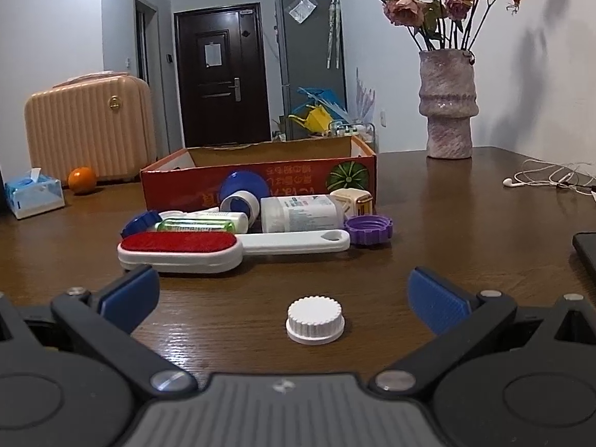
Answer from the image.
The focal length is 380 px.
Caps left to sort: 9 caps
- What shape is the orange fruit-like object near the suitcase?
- Round, like a ball
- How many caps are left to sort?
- There are 9 caps left to sort.
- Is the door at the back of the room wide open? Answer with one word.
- No
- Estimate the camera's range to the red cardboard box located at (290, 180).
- around 50.6 centimeters
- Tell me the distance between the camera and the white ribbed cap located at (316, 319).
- around 24.0 centimeters
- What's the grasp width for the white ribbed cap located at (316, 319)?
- around 4.0 centimeters
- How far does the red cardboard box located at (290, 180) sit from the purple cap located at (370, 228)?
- around 15.5 centimeters
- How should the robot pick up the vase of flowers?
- Grip the vase firmly around its body and keep it upright so the flowers don't spill out.
